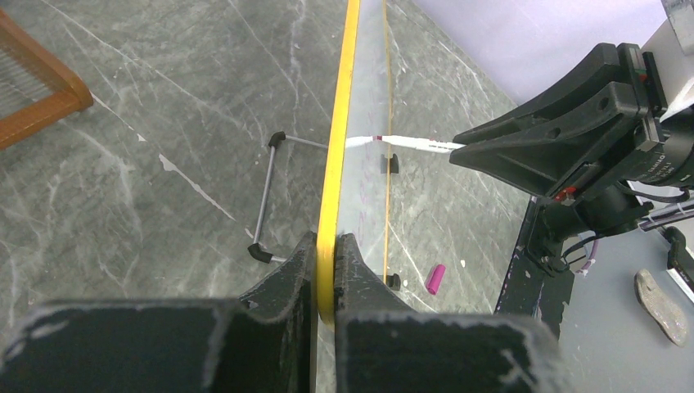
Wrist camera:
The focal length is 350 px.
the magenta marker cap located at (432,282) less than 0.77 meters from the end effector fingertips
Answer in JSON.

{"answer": true}

